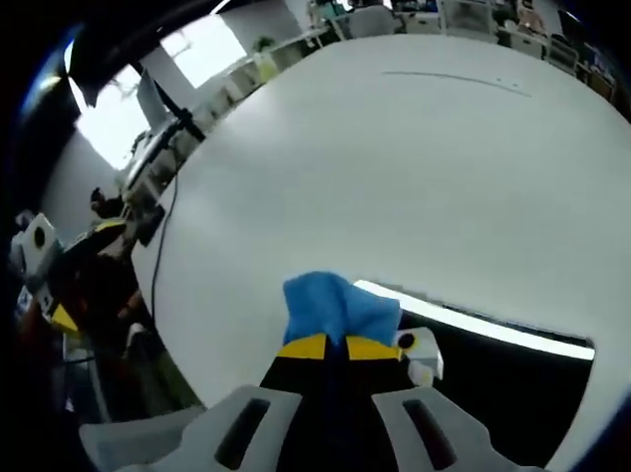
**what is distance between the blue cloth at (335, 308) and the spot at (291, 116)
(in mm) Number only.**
339

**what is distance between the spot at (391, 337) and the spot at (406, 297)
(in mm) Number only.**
31

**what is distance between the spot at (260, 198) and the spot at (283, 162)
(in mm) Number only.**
59

